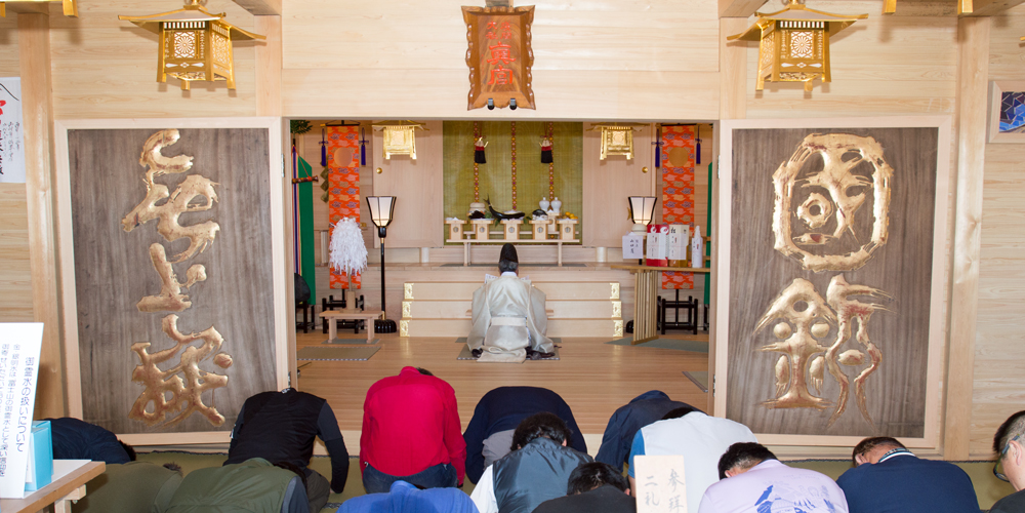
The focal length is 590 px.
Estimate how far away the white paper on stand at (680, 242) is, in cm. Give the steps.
Endpoints: (680, 224), (678, 259)
Real size ≈ 40.2 cm
Size in pixels = sqrt((680 - 678)^2 + (259 - 224)^2) = 35 px
Depth = focal length * real size / size in pixels = 590 * 40.2 / 35 = 677.7 cm
